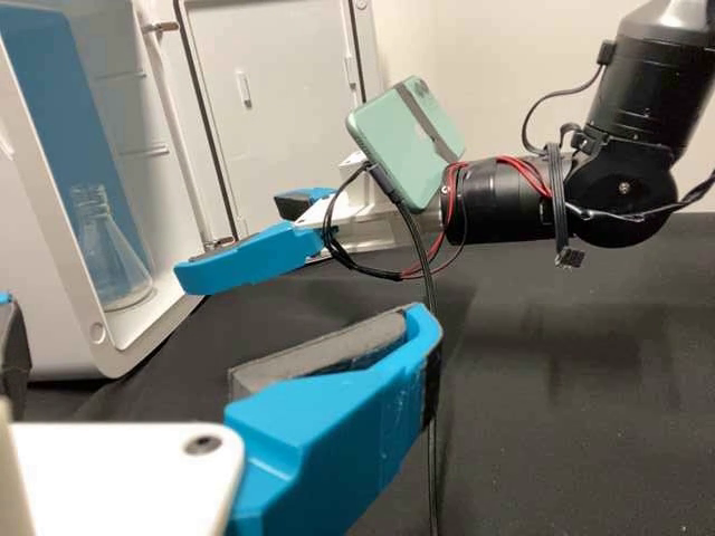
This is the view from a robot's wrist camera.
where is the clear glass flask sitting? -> inside the open white cabinet
How far is pixel <549, 401> located from the flask at <106, 250>? Reply in plain English. -> The distance is about 508 millimetres.
Which of these two is further from the camera: pixel <388, 76>, the open door at <292, 112>? Reply in plain English. -> Pixel <388, 76>, I'd say.
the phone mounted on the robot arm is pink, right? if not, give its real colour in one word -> green
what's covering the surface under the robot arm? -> it's covered with a plain black cloth.
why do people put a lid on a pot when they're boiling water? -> the lid traps heat so the water boils faster.
Tell which is farther away: pixel <499, 386> or the flask at <106, 250>. Reply in plain English. -> The flask at <106, 250> is further.
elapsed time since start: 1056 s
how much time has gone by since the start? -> 1056 seconds have gone by since the start.
